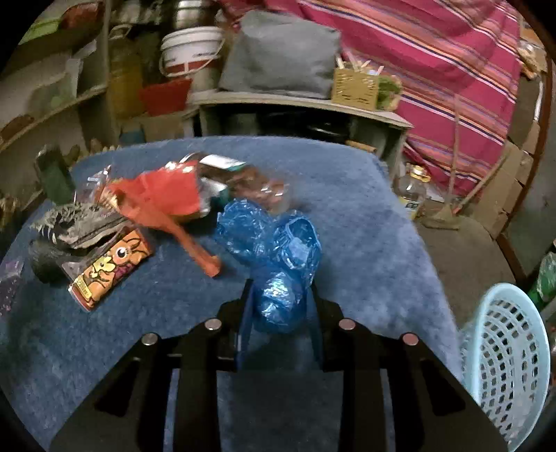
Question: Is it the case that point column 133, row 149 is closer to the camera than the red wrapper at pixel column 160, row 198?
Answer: Nope.

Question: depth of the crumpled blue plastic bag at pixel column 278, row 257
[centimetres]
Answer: 11.6 centimetres.

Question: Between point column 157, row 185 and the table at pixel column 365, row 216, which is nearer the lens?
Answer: Point column 157, row 185.

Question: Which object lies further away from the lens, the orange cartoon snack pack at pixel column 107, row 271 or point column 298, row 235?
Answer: The orange cartoon snack pack at pixel column 107, row 271.

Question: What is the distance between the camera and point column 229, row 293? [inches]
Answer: 6.6 inches.

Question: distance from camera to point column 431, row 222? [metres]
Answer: 1.042 metres.

